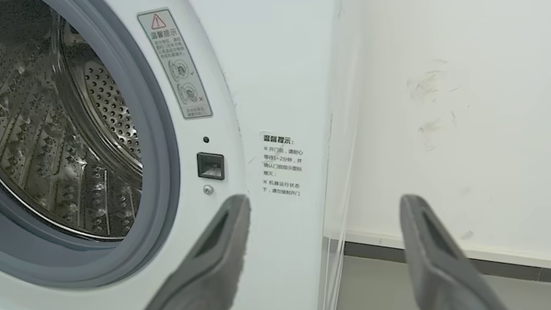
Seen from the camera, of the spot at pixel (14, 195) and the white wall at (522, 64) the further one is the white wall at (522, 64).
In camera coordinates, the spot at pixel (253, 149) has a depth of 28.7 cm.
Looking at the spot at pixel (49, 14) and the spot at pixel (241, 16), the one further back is the spot at pixel (49, 14).
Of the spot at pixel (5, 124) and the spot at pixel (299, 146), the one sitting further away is the spot at pixel (5, 124).
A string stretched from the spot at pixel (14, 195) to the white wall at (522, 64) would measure 90.0 cm.
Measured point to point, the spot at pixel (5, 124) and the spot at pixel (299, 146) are 59.1 cm apart.
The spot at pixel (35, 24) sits 69.0 cm from the camera.
